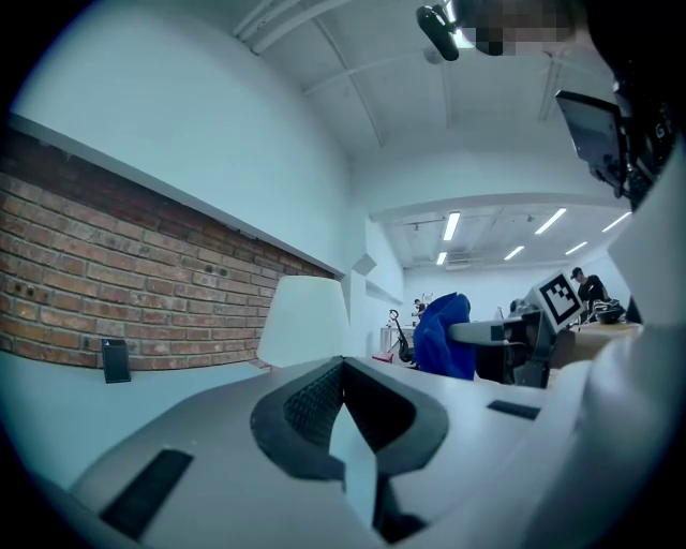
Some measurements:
Question: Which would the camera see as farther away: the cloth at <442, 336> or the spot at pixel <265, 281>?
Answer: the spot at pixel <265, 281>

Question: From where the camera sits, does the spot at pixel <220, 329> lie nearer than the lamp at <302, 323>? (Y/N)
Answer: N

Question: Looking at this photo, what's the depth of the spot at pixel <232, 327>?
Answer: approx. 70.7 cm

Question: Estimate how far from the lens the spot at pixel <229, 309> is.
Answer: approx. 71.1 cm

Question: closest to cam between the spot at pixel <341, 127> and the spot at pixel <423, 262>?
Answer: the spot at pixel <341, 127>

Question: How far is the spot at pixel <351, 217> from me, looking through this camera?
Answer: approx. 175.1 cm

